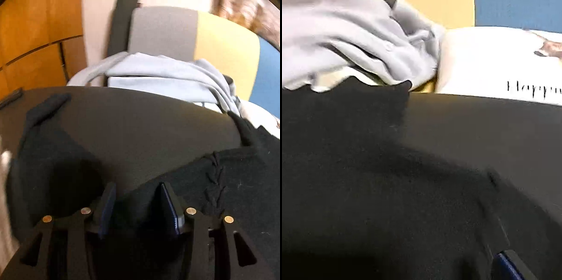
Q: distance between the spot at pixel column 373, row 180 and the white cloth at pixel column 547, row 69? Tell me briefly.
Best guess: 426 millimetres.
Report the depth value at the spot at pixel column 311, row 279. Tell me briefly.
Maybe 153 millimetres.
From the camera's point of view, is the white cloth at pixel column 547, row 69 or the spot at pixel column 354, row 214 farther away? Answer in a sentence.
The farther one is the white cloth at pixel column 547, row 69.
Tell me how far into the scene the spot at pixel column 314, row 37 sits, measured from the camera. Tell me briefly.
Depth: 546 millimetres.
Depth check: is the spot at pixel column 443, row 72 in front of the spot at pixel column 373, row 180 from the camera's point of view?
No.
